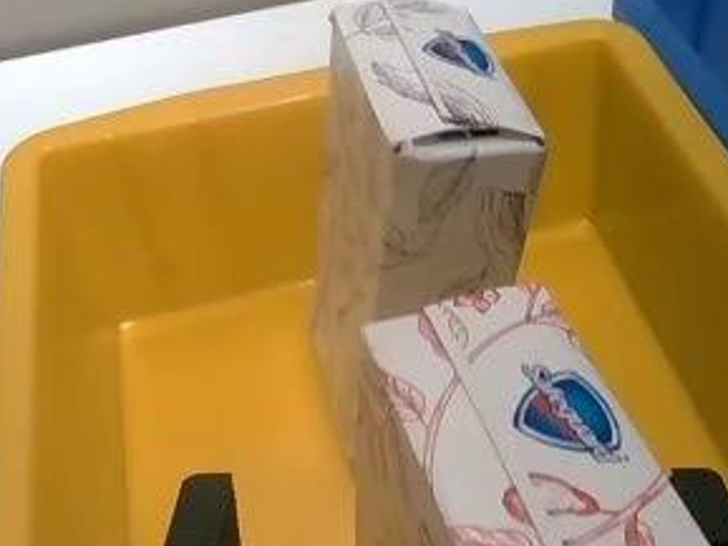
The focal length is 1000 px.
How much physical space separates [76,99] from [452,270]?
0.240 m

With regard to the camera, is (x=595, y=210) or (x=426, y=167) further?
(x=595, y=210)

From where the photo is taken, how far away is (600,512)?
13.1 cm

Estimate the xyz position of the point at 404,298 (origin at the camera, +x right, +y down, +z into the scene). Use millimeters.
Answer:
(9, 6, 216)

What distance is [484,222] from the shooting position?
207 mm

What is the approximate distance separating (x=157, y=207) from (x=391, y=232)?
0.105 m

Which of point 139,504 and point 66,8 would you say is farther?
point 66,8

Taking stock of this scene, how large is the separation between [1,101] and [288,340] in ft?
0.602

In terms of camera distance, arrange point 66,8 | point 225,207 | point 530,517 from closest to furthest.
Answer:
point 530,517
point 225,207
point 66,8

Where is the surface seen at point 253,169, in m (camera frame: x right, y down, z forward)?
(-0.031, -0.028, 0.284)

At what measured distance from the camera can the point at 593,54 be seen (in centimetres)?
28.1

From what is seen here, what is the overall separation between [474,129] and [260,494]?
0.117m

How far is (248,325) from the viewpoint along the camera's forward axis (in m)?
0.303

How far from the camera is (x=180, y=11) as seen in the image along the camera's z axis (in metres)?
0.431

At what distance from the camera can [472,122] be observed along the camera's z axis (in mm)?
197

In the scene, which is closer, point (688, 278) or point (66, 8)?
point (688, 278)

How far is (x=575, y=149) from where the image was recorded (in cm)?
30.3

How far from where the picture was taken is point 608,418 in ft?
0.473

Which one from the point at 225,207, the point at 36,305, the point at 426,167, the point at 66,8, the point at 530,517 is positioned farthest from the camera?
the point at 66,8

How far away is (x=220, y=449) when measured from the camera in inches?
10.64

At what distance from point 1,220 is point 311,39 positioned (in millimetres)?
200

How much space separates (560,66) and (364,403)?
15.0 centimetres

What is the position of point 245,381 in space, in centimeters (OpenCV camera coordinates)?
(-3.4, 3.2, 28.8)
